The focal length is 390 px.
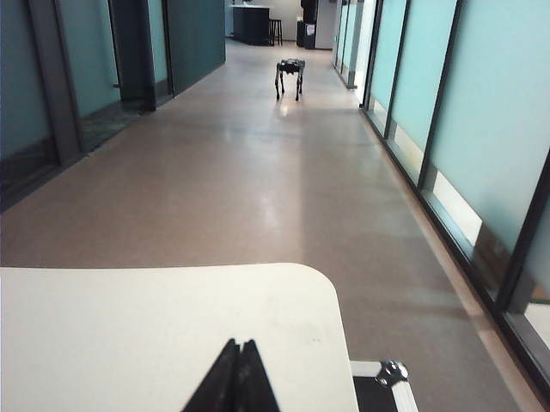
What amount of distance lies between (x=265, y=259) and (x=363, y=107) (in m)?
2.480

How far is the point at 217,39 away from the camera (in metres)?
4.996

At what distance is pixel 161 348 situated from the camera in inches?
12.47

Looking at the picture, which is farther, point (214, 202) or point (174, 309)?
point (214, 202)

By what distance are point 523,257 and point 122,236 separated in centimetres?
150.1

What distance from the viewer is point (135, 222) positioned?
5.911 feet

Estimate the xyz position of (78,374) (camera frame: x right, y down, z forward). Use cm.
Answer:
(-15.0, 12.7, 29.2)

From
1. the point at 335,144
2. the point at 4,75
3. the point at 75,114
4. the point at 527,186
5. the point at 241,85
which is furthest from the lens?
the point at 241,85

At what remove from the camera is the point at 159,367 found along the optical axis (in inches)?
11.80

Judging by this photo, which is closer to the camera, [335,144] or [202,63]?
[335,144]

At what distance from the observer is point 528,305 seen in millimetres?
1238

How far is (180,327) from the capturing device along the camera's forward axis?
33.8cm

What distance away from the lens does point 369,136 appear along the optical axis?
3231mm

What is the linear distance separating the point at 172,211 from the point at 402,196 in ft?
4.151

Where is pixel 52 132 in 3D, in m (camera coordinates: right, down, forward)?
(-1.279, -0.407, 2.213)

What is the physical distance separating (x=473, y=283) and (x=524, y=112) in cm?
67.0

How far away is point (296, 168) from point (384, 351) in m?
1.510

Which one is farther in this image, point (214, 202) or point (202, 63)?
point (202, 63)

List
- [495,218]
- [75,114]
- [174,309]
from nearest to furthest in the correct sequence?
[174,309], [495,218], [75,114]

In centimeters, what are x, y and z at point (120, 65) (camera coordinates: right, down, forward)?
(-129.0, -112.9, 318.4)

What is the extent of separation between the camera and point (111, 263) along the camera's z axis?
151.3cm

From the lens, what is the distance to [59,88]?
87.83 inches

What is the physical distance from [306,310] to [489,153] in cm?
120.6
